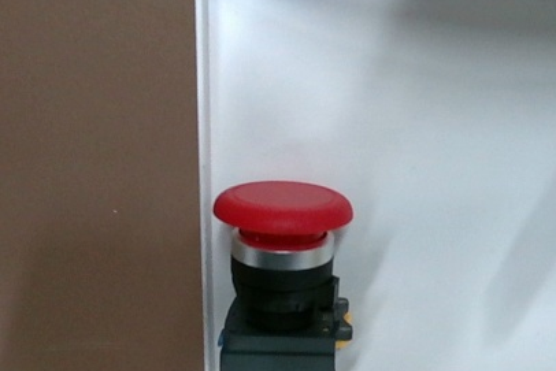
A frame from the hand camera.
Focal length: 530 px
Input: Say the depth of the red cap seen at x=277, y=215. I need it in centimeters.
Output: 16.7 centimeters.
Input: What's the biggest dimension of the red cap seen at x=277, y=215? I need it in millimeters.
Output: 45 millimeters.
